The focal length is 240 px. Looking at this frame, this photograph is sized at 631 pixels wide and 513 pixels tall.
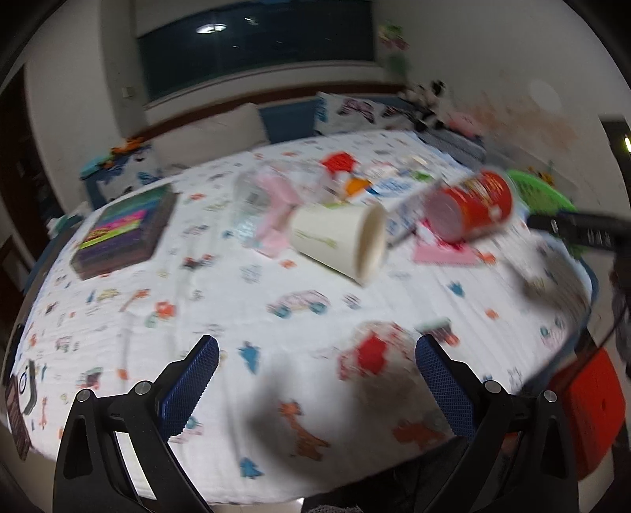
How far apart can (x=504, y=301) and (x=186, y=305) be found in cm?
34.1

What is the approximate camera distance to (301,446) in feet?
0.448

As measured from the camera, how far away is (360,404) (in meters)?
0.156

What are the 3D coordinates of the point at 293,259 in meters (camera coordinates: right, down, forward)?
(-0.024, -0.010, 0.271)

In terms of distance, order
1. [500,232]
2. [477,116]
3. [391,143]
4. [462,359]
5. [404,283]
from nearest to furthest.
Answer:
[462,359] < [404,283] < [500,232] < [391,143] < [477,116]

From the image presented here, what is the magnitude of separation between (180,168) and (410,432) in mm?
1307

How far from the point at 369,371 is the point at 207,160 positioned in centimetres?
121.4

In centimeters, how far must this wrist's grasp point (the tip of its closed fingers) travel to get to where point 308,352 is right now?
6.9

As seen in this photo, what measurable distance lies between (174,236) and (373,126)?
4.014 feet

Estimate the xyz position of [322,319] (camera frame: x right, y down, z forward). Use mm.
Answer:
(7, 46, 212)

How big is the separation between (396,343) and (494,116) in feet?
4.761

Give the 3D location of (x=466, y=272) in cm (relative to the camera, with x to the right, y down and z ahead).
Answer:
(16.8, 0.4, 23.1)

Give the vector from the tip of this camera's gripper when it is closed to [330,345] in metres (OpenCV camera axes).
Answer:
(0.013, 0.029, 0.064)

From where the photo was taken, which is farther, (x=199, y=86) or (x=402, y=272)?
(x=199, y=86)

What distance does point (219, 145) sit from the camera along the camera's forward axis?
40.47 inches

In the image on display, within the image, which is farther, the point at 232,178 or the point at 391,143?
the point at 391,143

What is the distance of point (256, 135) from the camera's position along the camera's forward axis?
43.13 inches

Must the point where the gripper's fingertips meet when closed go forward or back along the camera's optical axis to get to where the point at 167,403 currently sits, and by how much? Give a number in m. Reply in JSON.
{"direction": "back", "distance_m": 0.071}

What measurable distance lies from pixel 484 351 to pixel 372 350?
0.385ft

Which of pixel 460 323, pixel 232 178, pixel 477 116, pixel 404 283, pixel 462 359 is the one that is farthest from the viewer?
pixel 477 116

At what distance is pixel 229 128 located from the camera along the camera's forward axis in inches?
39.96

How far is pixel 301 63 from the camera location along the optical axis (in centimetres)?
147.6

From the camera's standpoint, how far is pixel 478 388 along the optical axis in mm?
62

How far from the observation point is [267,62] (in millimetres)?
1481

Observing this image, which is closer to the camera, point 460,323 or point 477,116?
point 460,323

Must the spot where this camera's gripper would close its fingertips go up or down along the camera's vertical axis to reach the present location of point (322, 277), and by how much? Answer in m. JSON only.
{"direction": "up", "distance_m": 0.026}

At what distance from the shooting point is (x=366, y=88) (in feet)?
4.483
